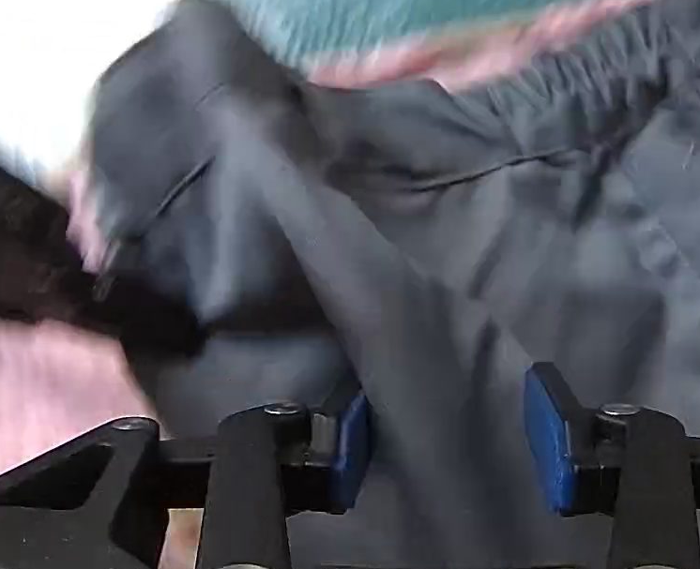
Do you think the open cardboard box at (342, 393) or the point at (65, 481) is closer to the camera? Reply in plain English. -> This photo doesn't show any open cardboard box.
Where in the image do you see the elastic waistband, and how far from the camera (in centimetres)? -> (590, 52), 27.0 centimeters
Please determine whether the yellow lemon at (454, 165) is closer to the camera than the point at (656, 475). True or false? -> I can't spot any yellow lemon.
